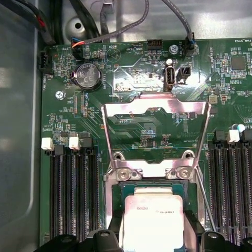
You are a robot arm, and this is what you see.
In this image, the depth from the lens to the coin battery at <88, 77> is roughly 17.0 cm.
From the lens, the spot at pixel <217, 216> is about 15.1 cm away.
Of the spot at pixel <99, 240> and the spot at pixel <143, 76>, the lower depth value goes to the spot at pixel <99, 240>.
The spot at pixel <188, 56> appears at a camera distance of 16.8 cm.
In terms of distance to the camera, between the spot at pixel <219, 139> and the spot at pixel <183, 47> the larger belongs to the spot at pixel <183, 47>.
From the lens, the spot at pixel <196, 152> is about 16.0 cm away.
